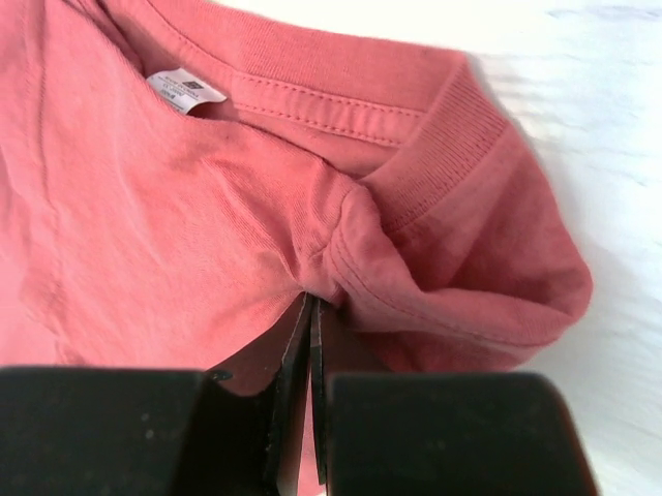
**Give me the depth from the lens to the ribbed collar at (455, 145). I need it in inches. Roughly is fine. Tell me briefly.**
It's 4 inches away.

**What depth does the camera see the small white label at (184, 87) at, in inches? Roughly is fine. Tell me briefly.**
Its depth is about 5 inches.

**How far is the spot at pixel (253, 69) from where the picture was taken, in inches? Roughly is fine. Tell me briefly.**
It's 5 inches away.

